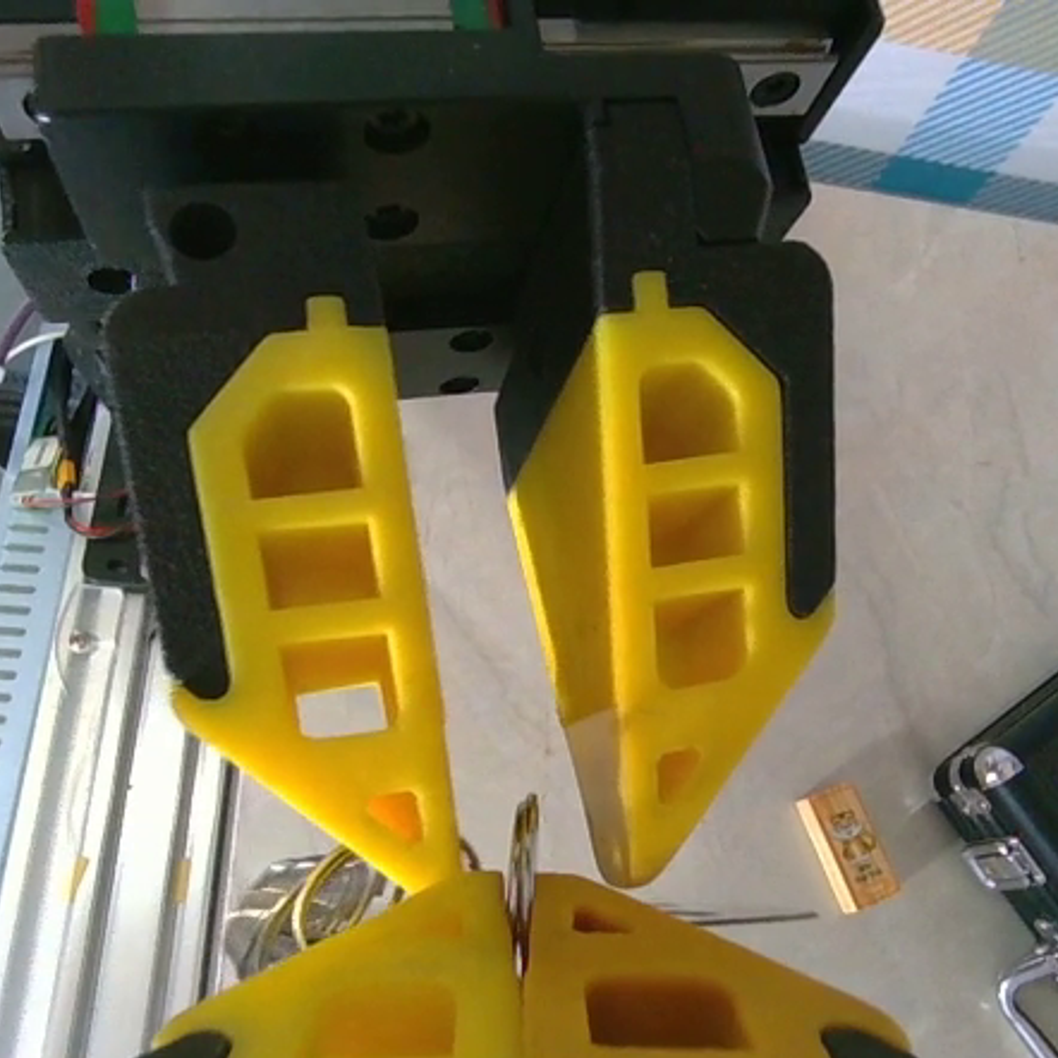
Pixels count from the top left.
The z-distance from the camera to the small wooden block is 483 millimetres.
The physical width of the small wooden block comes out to 34 millimetres.
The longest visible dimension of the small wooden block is 59 millimetres.
